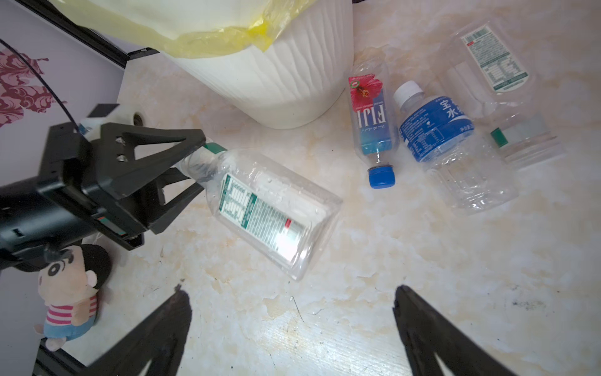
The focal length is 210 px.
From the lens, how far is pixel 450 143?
226 millimetres

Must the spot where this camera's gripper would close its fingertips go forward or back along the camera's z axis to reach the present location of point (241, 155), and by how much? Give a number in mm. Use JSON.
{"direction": "forward", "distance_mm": 73}

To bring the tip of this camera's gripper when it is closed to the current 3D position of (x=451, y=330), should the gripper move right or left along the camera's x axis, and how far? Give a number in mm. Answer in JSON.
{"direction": "right", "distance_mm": 51}

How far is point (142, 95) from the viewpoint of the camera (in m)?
0.551

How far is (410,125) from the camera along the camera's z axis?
0.248 m

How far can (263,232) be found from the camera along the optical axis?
150mm

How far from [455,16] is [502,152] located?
208mm

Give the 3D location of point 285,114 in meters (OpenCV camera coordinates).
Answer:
(-0.009, -0.089, 0.311)

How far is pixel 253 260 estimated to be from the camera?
0.350 metres

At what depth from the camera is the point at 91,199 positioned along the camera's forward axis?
15.2cm

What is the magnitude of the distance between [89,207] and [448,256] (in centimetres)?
36.0

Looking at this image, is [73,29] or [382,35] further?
[73,29]

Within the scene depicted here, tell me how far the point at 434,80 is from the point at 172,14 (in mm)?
323

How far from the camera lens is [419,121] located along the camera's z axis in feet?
0.787

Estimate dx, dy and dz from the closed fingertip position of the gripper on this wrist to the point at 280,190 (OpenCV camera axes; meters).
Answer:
(-0.007, -0.043, 0.052)

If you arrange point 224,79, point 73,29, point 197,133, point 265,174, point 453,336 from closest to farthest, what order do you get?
point 453,336
point 265,174
point 197,133
point 224,79
point 73,29

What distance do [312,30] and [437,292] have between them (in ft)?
1.009

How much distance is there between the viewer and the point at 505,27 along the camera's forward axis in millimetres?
277

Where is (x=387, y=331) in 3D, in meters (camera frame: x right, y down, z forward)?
(0.120, 0.180, 0.265)

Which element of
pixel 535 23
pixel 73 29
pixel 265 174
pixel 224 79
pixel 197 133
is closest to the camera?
pixel 265 174

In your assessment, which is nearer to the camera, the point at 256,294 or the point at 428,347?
the point at 428,347

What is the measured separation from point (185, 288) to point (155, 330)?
379 mm

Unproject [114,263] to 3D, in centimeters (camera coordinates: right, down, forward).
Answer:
(-39.8, 17.8, 47.3)

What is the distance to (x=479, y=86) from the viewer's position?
0.230 metres

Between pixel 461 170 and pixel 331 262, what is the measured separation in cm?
19.1

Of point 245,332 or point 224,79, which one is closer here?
point 224,79

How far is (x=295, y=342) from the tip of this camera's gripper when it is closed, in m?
0.268
